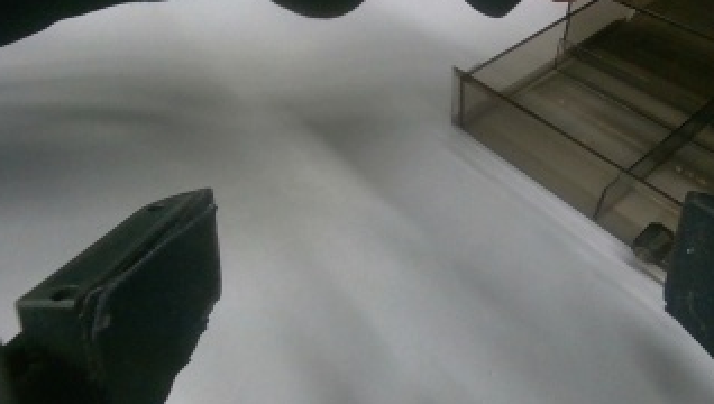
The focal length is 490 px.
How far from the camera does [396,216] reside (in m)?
0.190

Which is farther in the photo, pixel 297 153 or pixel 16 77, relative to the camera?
pixel 16 77

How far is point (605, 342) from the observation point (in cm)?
14.7

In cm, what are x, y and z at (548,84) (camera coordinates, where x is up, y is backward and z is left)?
(5.8, -23.1, -9.4)

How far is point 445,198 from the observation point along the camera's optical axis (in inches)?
7.62

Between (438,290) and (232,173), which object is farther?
(232,173)

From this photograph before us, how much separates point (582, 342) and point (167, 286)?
0.126 m

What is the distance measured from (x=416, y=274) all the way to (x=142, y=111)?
171mm

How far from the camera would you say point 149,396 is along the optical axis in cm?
7.1

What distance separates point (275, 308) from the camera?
0.169 metres

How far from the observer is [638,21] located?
0.823 feet

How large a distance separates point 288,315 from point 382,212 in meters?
0.054

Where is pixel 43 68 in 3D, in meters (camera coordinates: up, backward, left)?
(0.079, -0.295, 0.183)

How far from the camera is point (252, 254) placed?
186 mm

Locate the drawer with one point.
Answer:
[593,129]

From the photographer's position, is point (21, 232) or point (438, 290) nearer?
point (438, 290)

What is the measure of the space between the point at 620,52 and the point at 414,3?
12.9 cm

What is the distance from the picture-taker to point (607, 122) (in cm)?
21.2
